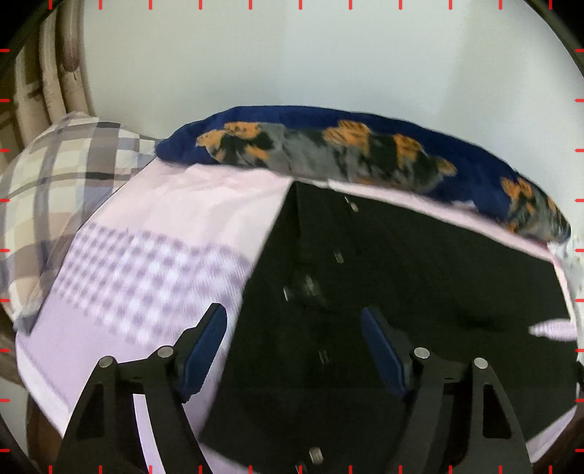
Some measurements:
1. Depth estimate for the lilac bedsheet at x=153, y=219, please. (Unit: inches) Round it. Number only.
11
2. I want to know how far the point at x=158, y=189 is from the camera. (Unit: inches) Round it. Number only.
13
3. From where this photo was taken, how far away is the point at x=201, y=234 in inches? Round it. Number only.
11
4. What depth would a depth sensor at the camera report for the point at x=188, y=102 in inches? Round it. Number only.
17
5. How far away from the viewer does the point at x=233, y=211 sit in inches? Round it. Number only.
12
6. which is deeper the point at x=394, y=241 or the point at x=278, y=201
point at x=278, y=201
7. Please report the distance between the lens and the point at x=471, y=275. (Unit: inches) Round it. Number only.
10
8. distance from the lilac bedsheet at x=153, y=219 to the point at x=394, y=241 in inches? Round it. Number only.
13
